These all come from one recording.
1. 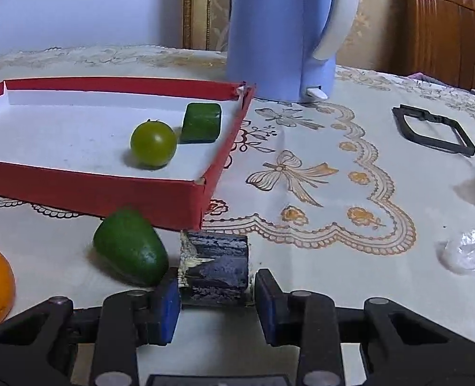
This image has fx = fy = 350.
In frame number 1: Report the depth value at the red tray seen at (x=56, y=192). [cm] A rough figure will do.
around 20 centimeters
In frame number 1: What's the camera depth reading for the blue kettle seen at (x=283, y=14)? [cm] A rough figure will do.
around 37 centimeters
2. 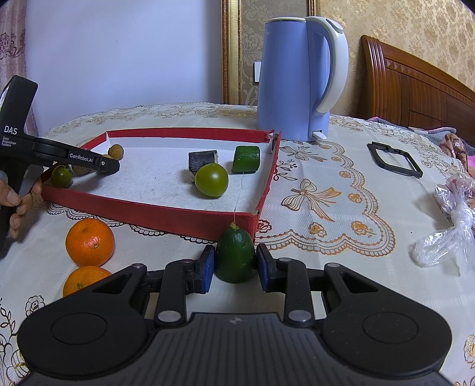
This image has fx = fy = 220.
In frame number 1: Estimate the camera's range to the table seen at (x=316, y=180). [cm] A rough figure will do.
around 27 centimeters
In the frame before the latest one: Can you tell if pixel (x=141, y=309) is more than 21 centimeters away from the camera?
no
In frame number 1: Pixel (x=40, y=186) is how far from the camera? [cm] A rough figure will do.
around 20 centimeters
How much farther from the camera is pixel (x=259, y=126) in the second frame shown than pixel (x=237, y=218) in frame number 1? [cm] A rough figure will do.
20 centimeters
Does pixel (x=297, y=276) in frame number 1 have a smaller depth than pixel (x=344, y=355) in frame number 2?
no
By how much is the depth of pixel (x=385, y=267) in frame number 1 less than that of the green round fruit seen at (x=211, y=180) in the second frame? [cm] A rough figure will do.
3 centimeters
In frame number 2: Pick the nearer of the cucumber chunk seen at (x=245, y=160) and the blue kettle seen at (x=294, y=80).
the cucumber chunk
